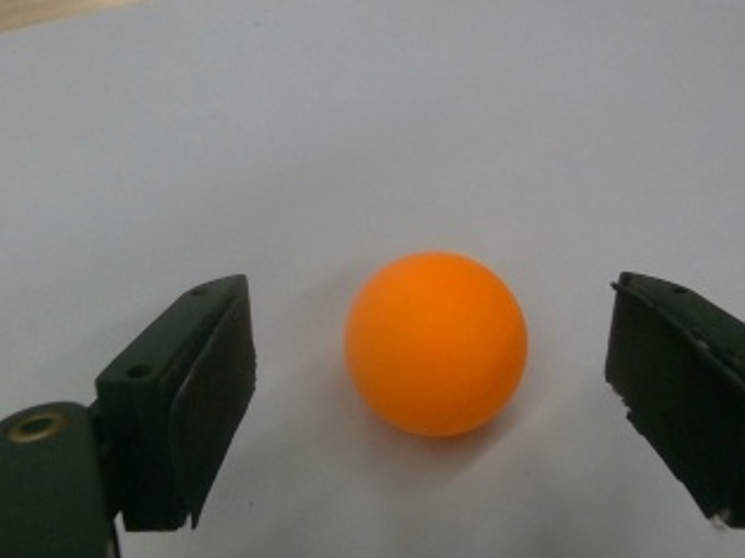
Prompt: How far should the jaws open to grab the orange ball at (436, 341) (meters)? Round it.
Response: My estimate is 0.04 m.

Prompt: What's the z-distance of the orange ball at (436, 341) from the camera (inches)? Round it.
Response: That's 4 in.

